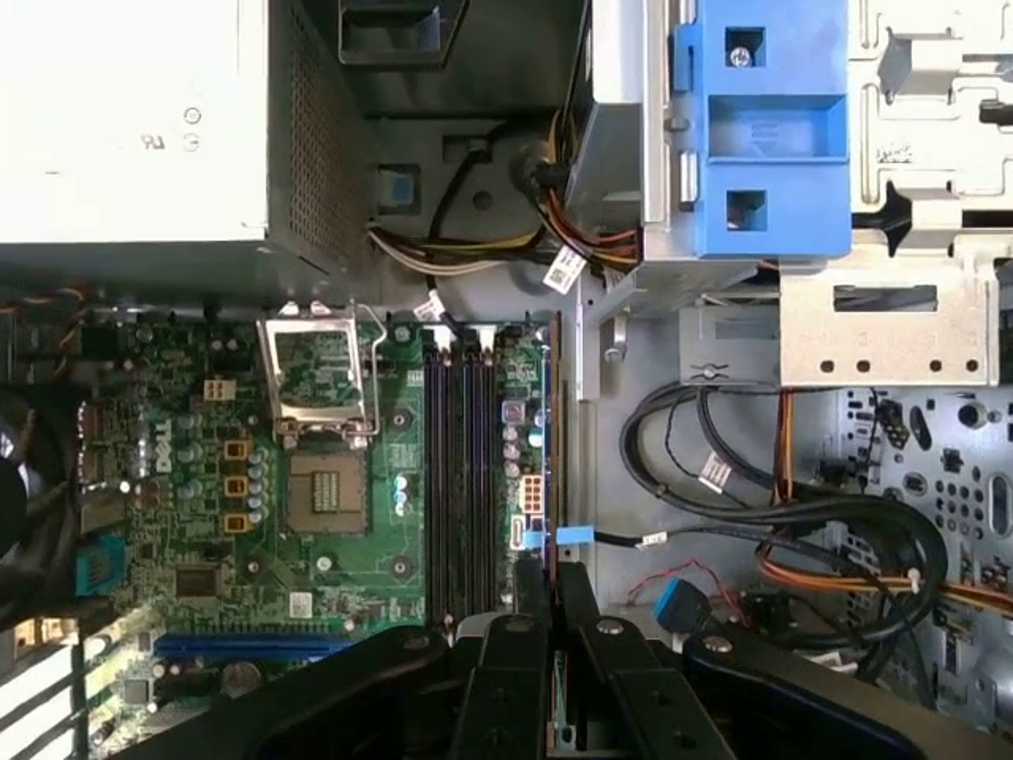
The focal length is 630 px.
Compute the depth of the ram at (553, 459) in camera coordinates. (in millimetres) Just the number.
313

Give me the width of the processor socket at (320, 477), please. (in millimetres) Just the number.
39

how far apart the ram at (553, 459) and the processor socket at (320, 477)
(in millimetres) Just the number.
118

